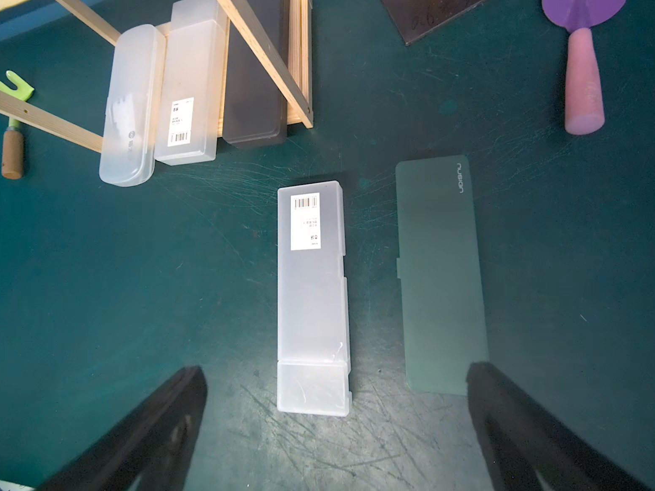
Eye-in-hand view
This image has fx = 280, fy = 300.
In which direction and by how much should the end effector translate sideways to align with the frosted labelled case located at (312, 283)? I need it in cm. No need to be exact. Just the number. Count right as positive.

-2

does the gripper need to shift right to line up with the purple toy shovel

yes

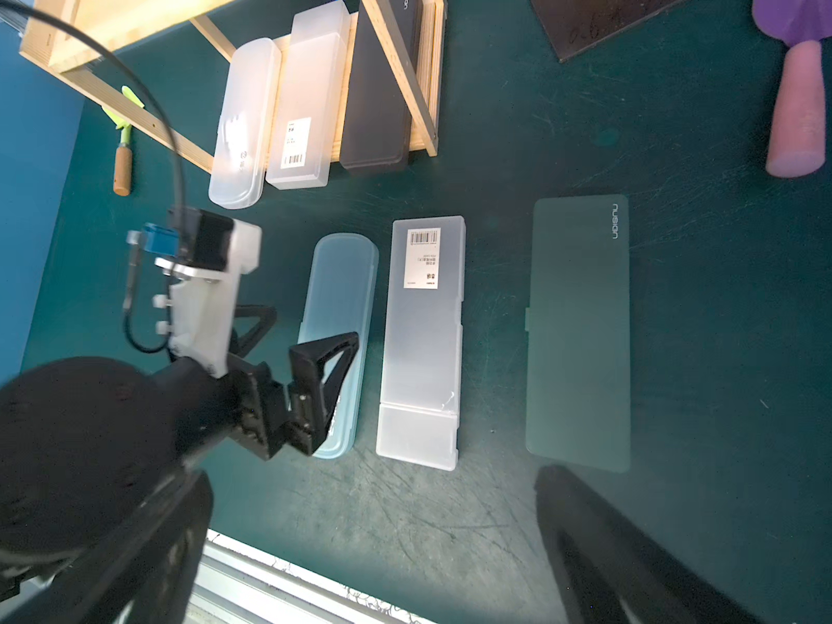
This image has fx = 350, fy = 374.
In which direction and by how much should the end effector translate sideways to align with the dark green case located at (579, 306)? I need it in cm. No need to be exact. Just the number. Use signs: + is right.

17

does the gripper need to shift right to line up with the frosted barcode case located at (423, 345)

yes

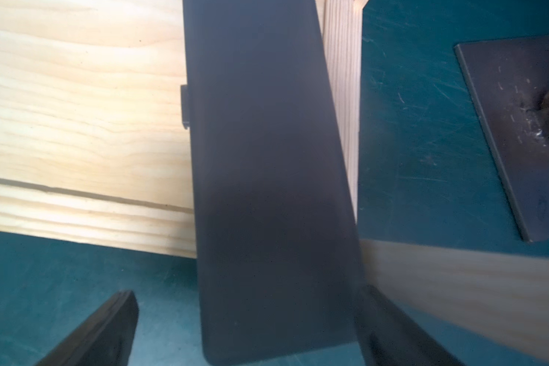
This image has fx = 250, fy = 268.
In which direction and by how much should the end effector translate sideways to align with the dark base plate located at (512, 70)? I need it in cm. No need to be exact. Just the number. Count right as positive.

22

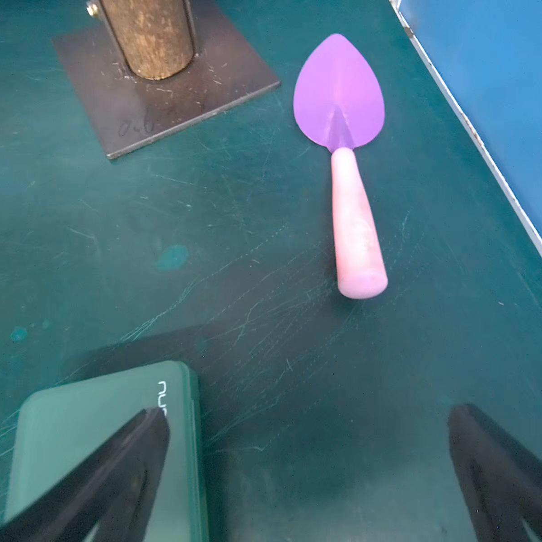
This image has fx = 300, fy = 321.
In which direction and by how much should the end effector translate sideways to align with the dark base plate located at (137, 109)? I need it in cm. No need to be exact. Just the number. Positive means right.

-13

